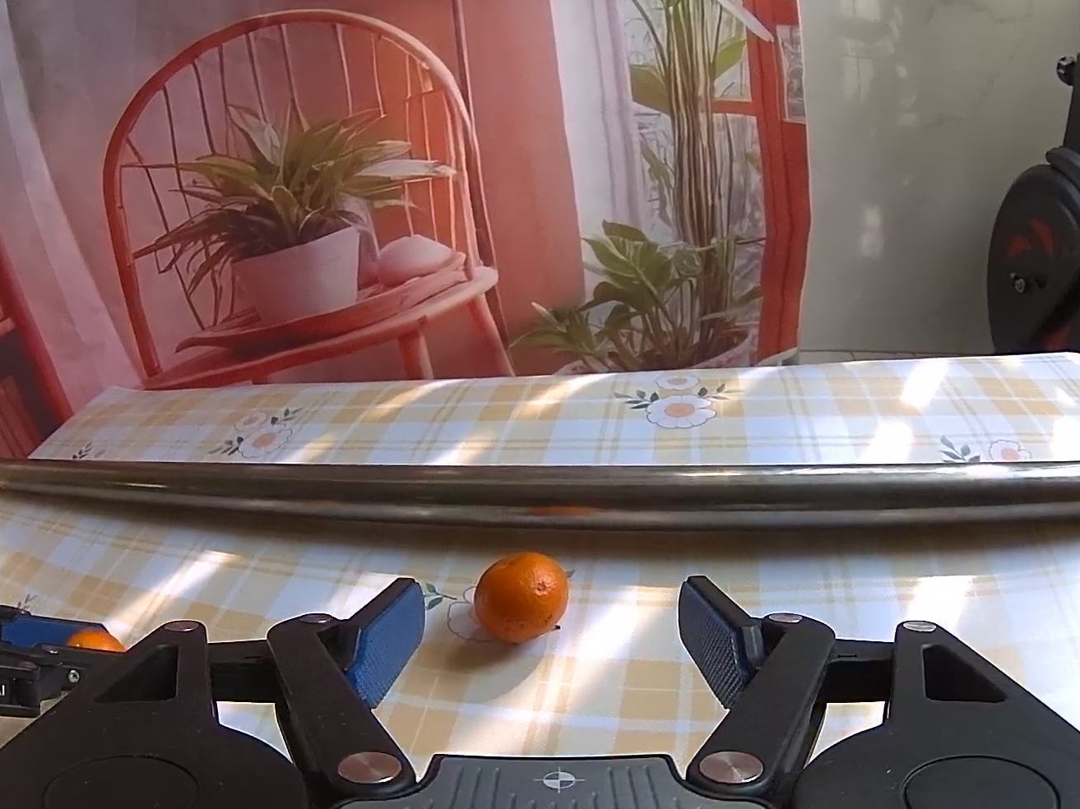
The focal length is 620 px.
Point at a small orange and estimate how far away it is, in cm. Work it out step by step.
Location: (521, 598)
Edges: (473, 597), (568, 597)
Apparent size = 568 − 473 = 95 px
Real size ≈ 3.5 cm
Depth = focal length × real size ÷ apparent size = 620 × 3.5 ÷ 95 = 22.8 cm
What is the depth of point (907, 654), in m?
0.074
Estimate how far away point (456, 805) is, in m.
0.050
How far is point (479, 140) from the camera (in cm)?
61.3
